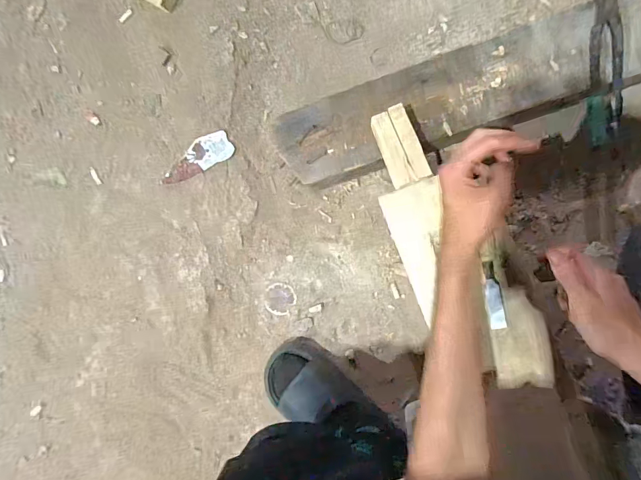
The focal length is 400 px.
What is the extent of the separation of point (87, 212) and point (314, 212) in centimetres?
42.9

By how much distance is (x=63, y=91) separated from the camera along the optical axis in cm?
76.2

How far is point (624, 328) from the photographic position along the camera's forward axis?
360mm

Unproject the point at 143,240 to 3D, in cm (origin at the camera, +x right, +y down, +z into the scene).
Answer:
(-31.2, 0.1, 72.6)

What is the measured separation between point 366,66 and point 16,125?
66.8cm

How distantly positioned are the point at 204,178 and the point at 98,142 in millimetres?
225

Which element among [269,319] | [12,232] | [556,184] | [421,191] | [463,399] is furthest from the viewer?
[12,232]

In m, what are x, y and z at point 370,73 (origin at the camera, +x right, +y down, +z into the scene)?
(0.083, -0.272, 0.647)

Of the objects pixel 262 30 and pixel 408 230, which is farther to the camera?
pixel 262 30

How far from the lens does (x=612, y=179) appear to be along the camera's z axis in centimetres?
56.3

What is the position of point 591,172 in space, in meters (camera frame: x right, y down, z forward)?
(0.405, -0.100, 0.572)

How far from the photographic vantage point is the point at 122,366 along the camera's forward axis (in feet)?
2.38

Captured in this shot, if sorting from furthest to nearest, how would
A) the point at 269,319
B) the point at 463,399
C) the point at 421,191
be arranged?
1. the point at 269,319
2. the point at 421,191
3. the point at 463,399

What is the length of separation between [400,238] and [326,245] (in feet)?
0.59

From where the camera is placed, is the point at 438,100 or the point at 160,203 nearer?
the point at 438,100

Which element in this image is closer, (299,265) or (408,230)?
(408,230)

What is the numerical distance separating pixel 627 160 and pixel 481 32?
29.3 cm

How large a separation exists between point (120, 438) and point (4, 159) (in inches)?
22.35

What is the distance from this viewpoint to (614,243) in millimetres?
558

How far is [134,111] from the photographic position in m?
0.73

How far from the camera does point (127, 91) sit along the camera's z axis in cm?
73.4

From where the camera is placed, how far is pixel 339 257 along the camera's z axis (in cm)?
66.1

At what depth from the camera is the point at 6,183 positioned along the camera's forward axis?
0.80 m
